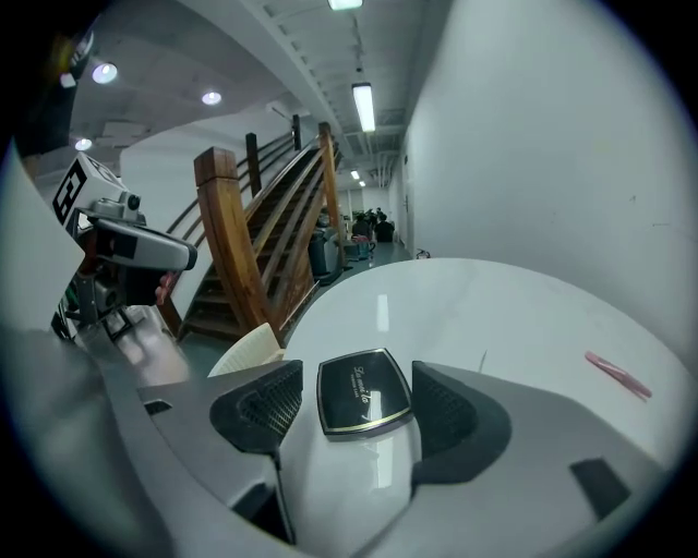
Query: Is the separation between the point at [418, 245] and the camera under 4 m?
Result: Yep
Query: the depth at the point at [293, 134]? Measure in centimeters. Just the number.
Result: 369.6
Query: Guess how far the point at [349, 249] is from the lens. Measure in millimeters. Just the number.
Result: 3112
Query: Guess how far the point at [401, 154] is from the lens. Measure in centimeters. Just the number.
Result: 294.8
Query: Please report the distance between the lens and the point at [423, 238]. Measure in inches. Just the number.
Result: 78.9
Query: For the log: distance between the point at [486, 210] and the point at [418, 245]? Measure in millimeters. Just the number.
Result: 1715
